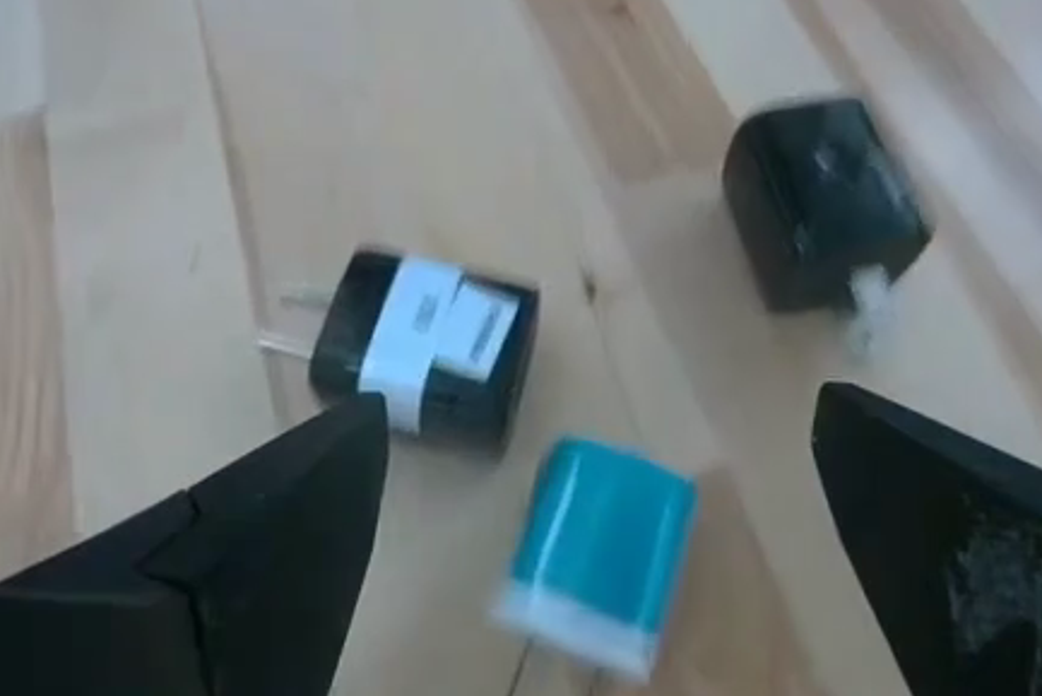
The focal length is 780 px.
If the image were flipped left-to-right, on which side of the cyan plug would the black block seen at (821, 201) be, left or right?
Left
If the hand sits mid-frame, which side of it, right or left, has more room to spare because of the black block seen at (821, 201)?
Left
If the photo is rotated 90 degrees clockwise, which ends up farther right: the cyan plug or the black block seen at (821, 201)?
The black block
